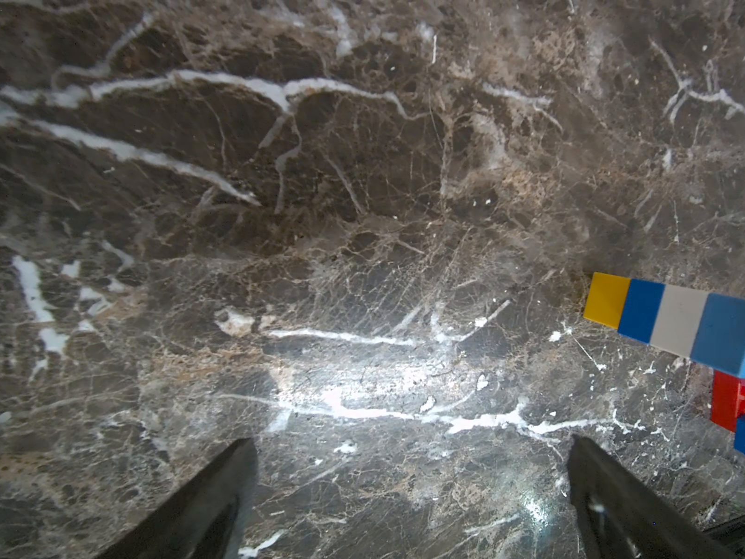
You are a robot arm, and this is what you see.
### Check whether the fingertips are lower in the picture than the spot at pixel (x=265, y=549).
No.

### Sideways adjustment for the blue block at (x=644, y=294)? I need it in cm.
13.1 centimeters to the right or so.

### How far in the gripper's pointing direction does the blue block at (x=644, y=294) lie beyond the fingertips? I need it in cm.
Still 9.1 centimeters.

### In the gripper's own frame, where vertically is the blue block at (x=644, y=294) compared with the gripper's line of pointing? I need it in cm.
Move 0.2 centimeters up.

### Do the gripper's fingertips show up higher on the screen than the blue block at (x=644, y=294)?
No.

